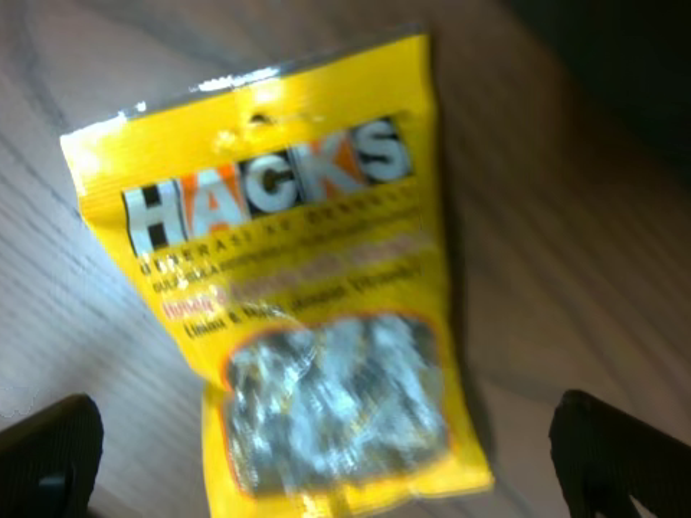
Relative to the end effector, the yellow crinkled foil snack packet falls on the left.
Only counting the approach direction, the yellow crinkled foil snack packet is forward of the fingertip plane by 6.4cm.
